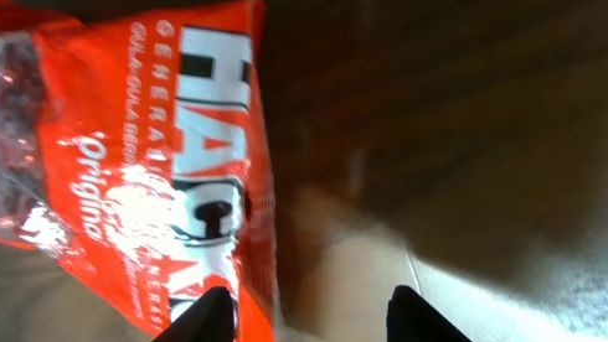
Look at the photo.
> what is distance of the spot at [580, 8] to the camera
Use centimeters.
8.0 centimeters
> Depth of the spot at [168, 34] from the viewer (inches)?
3.6 inches
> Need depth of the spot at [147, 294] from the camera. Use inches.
4.6 inches
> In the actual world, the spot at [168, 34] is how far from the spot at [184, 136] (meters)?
0.024 meters
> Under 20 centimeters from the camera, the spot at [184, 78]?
Yes
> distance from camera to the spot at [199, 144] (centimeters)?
9.7 centimeters
